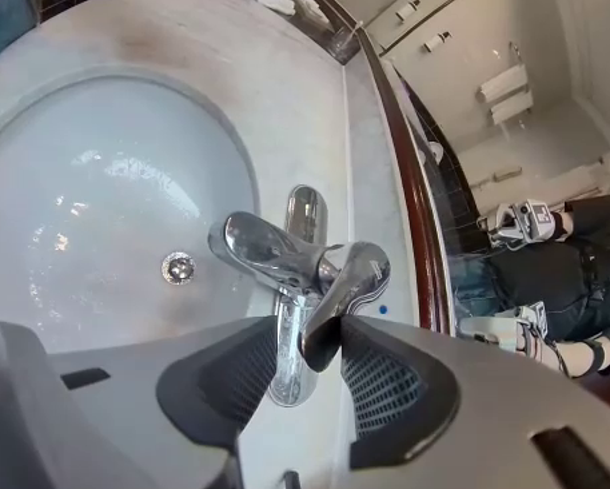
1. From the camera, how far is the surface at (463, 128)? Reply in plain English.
The surface at (463, 128) sits 46.5 inches from the camera.
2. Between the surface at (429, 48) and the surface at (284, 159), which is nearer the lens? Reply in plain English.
Between the surface at (284, 159) and the surface at (429, 48), the one more in the foreground is the surface at (284, 159).
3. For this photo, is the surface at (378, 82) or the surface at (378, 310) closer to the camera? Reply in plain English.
Of the surface at (378, 82) and the surface at (378, 310), the lower depth value goes to the surface at (378, 310).
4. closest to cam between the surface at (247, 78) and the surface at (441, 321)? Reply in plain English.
In the comparison between the surface at (247, 78) and the surface at (441, 321), the closer to the camera is the surface at (441, 321).
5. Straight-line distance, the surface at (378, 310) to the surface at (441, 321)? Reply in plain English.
The surface at (378, 310) and the surface at (441, 321) sit about 3.1 inches from each other.
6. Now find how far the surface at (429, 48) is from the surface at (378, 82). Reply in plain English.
The distance from the surface at (378, 82) to the surface at (429, 48) is 39.0 inches.
